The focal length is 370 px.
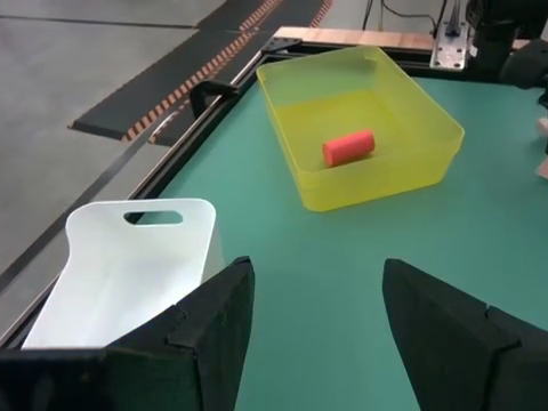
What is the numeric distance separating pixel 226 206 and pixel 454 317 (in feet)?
1.250

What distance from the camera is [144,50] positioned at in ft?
9.941

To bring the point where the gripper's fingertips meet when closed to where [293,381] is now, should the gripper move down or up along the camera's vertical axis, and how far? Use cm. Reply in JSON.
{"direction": "down", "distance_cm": 12.0}

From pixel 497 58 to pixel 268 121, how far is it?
0.351m

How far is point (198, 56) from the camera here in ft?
9.300

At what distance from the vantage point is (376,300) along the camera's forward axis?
1.086 feet

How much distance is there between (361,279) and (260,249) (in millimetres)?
107

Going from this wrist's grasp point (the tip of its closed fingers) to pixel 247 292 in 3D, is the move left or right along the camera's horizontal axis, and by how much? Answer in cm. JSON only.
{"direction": "left", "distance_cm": 2.0}

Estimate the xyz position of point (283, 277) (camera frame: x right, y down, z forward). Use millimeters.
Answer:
(10, 71, 361)

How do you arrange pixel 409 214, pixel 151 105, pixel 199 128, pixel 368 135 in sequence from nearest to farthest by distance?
1. pixel 409 214
2. pixel 368 135
3. pixel 199 128
4. pixel 151 105

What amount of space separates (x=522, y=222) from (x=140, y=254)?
39.7 centimetres

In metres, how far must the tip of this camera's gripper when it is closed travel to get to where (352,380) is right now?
0.218

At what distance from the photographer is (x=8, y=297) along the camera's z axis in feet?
4.887

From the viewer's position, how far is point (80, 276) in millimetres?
341

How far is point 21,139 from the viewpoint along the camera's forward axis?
2304mm

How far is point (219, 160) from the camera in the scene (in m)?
0.498

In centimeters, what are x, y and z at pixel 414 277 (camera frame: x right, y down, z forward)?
(3.4, 1.8, 8.8)

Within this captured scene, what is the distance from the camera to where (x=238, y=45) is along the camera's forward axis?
290.1cm

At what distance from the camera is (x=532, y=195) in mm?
393

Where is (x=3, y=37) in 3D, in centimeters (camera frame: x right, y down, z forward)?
(-257.3, -160.6, 359.1)

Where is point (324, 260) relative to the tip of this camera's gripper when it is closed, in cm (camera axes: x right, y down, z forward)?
(3.7, 3.5, 25.9)

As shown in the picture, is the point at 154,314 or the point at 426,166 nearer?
the point at 154,314

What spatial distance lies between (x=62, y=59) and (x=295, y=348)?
352.8cm

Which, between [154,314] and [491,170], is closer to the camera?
[154,314]

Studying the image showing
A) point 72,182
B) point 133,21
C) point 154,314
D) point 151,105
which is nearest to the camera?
point 154,314

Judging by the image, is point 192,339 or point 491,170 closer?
point 192,339

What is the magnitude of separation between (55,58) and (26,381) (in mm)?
3760
